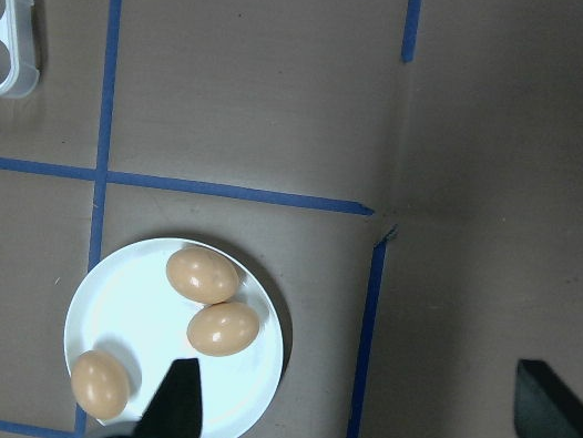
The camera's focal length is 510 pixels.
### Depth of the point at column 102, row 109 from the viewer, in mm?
429 mm

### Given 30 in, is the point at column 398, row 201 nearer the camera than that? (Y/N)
Y

